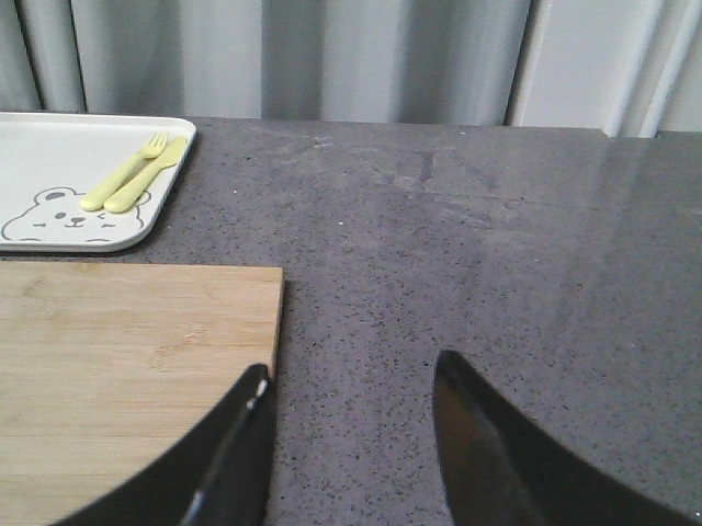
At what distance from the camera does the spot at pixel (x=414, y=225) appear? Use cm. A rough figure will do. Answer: About 50 cm.
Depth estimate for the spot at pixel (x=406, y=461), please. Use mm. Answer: Maybe 302 mm.
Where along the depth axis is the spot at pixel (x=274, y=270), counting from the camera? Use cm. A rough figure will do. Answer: Approximately 41 cm.
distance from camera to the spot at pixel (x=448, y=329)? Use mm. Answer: Depth: 390 mm.
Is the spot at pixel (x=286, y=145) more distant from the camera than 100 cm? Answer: No
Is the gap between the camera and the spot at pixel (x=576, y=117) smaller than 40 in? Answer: Yes
